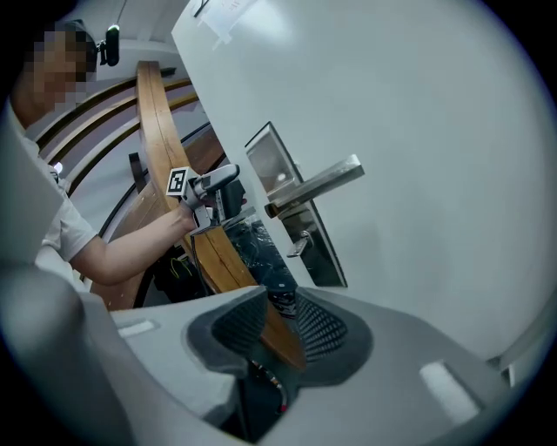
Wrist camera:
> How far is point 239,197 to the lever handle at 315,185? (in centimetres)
22.2 cm
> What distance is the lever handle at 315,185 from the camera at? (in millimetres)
123 mm
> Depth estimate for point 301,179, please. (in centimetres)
19.8 cm
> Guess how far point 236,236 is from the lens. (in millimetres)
880 mm
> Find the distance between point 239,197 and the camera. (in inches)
11.9 in
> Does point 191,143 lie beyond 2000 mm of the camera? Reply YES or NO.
NO
